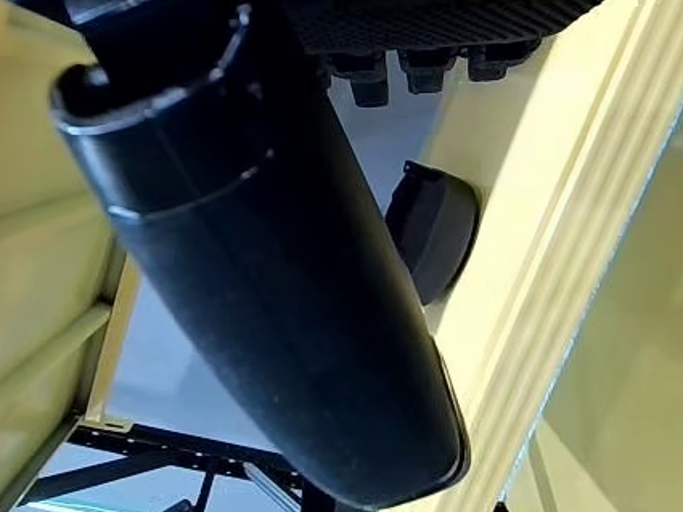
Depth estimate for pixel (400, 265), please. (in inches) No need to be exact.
Maybe 3 inches.

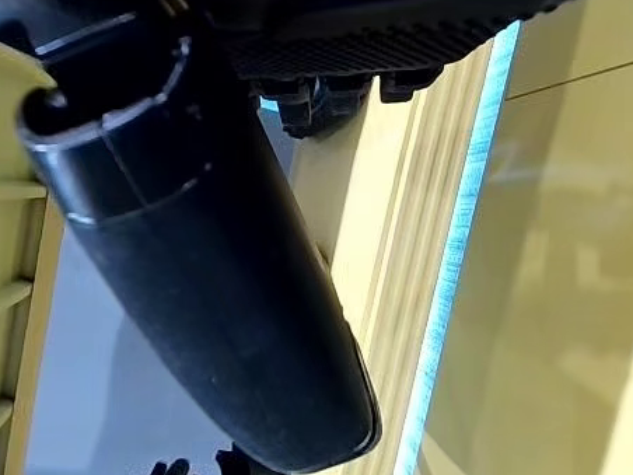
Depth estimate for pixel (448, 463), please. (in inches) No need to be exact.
Maybe 31 inches.

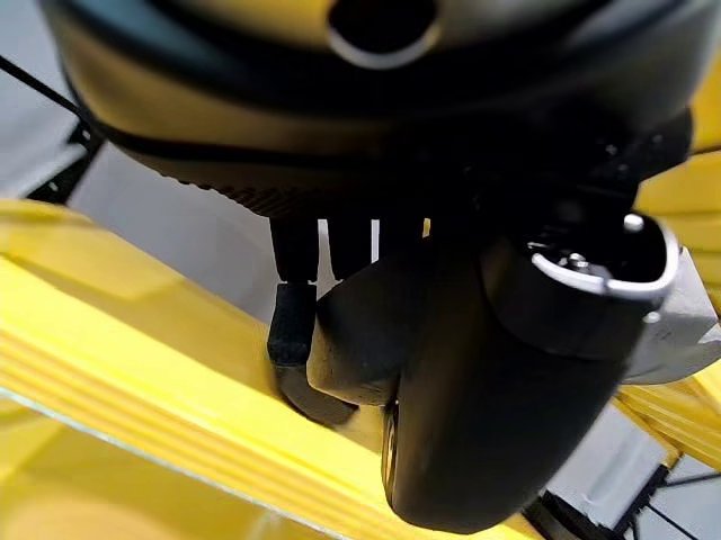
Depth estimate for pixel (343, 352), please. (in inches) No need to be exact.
Maybe 4 inches.

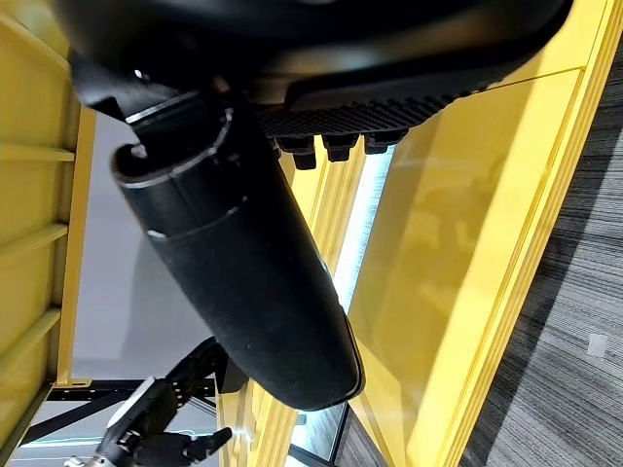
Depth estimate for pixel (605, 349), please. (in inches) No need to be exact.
Maybe 20 inches.

